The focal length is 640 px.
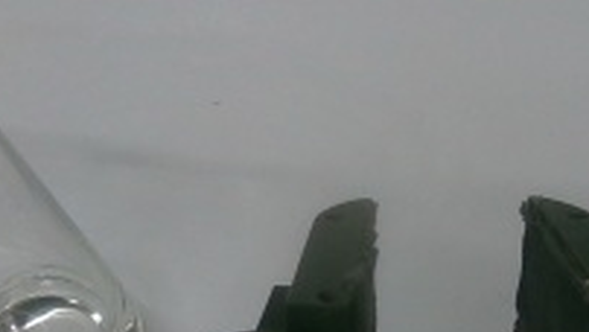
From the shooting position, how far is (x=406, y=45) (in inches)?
10.01

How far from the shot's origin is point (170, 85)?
0.278 meters

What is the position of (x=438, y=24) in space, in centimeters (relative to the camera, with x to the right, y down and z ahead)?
(6.0, -5.8, 25.8)

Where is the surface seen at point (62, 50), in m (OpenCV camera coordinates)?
(-0.106, -0.053, 0.319)

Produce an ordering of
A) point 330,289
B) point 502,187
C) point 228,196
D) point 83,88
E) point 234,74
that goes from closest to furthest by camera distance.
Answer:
point 330,289 → point 502,187 → point 228,196 → point 234,74 → point 83,88

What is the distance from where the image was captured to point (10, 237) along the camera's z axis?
156 mm

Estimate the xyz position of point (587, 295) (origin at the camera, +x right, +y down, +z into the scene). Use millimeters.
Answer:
(34, 15, 69)

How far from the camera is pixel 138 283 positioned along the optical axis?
210mm

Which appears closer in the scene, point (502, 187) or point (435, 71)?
point (502, 187)

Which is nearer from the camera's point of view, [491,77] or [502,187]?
[502,187]

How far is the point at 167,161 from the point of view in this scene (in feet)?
0.805

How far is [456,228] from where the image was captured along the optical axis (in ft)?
0.619

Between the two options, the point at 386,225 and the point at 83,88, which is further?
the point at 83,88

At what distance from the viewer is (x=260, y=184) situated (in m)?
0.224

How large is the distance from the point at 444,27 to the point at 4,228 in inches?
6.98

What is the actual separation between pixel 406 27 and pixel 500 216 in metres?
0.106

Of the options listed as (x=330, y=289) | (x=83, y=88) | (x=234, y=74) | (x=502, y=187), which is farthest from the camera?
(x=83, y=88)

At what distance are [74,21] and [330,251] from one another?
28.2cm

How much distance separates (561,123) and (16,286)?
172 mm

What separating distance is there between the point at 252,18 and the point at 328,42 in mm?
44

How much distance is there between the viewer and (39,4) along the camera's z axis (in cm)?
35.5

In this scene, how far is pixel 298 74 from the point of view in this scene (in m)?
0.260
